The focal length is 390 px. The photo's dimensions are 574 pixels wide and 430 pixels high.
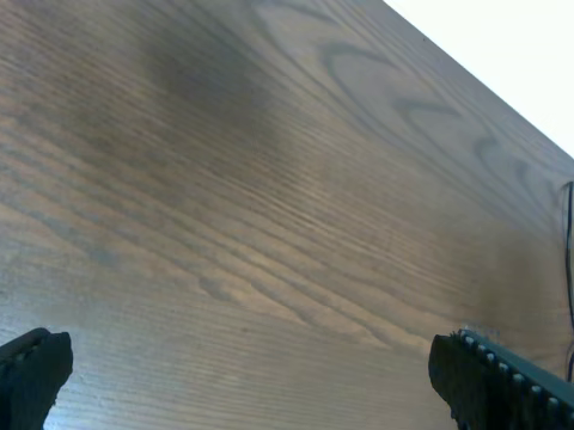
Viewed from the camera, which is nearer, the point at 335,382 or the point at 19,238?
the point at 19,238

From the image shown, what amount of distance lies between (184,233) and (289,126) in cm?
13.4

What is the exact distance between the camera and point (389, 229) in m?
0.397

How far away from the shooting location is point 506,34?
0.438 meters

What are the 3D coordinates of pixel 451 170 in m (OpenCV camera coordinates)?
(0.187, -0.051, 0.460)

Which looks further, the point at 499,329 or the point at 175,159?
the point at 499,329

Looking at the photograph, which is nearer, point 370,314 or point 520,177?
point 370,314

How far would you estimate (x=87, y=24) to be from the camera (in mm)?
257

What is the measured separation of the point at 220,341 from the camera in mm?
288

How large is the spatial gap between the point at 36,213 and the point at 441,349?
0.236m

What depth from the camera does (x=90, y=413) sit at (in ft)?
0.773

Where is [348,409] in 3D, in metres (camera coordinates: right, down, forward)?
(0.054, 0.172, 0.348)

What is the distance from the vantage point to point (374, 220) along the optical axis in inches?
15.25

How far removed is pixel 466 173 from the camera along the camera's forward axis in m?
0.476

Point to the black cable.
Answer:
(569, 275)

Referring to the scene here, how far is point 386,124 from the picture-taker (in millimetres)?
409

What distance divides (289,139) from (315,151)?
0.091 ft

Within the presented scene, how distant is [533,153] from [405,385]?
14.97 inches
